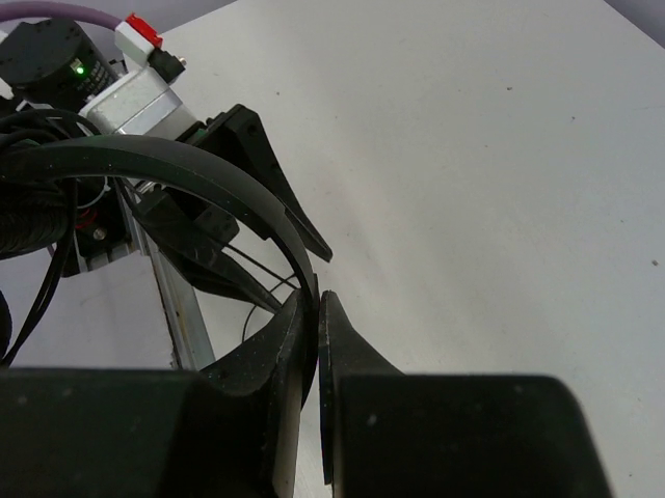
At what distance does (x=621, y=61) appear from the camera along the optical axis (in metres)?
0.54

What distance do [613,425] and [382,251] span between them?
284 millimetres

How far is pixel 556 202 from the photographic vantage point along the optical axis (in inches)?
18.80

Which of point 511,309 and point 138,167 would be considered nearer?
point 138,167

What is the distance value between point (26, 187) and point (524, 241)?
0.46 meters

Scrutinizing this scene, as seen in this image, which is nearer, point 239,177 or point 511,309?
point 239,177

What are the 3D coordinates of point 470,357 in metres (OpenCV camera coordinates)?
(0.143, 0.107, 0.423)

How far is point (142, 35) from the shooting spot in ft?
0.68

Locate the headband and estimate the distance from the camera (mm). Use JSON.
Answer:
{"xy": [187, 166], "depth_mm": 109}

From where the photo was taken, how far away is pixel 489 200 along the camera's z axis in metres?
0.49

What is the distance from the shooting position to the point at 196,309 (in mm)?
491

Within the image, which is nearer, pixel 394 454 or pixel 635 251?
pixel 394 454

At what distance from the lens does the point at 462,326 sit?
1.435ft

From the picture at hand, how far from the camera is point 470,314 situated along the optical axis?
44.1 centimetres

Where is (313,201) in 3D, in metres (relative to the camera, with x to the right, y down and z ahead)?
(-0.025, -0.069, 0.529)

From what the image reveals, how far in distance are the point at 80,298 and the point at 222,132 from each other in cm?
38.3

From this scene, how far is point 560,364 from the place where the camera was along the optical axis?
1.336 feet

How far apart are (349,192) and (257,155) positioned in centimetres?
26.0
